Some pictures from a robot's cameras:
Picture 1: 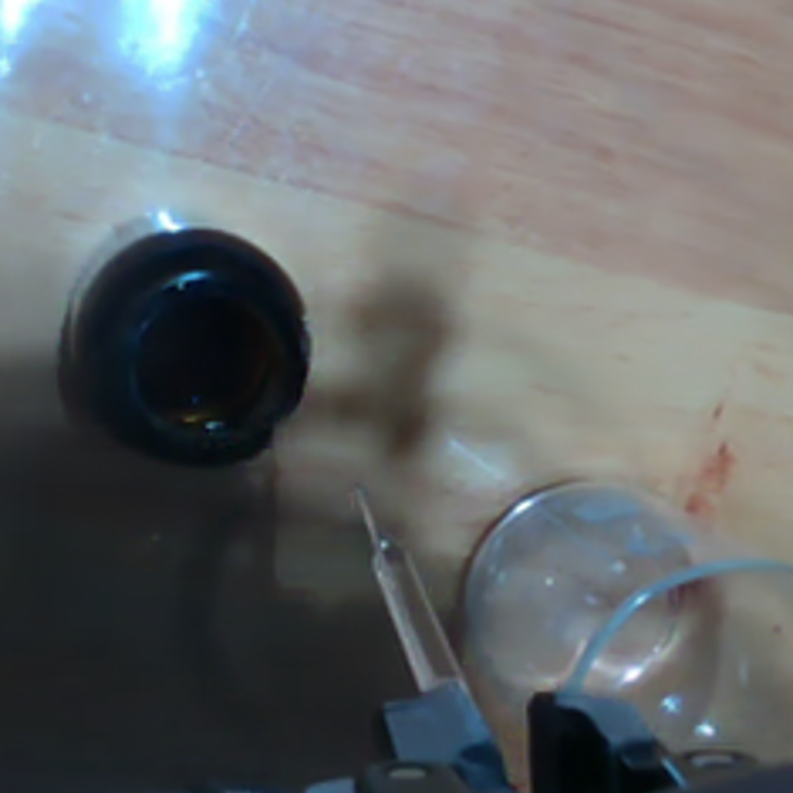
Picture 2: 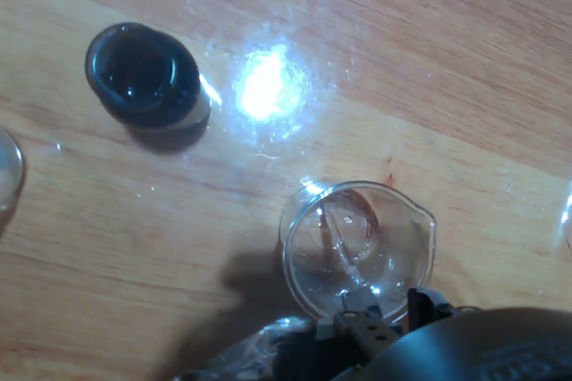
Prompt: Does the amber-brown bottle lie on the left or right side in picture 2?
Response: left

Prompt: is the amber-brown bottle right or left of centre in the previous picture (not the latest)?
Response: left

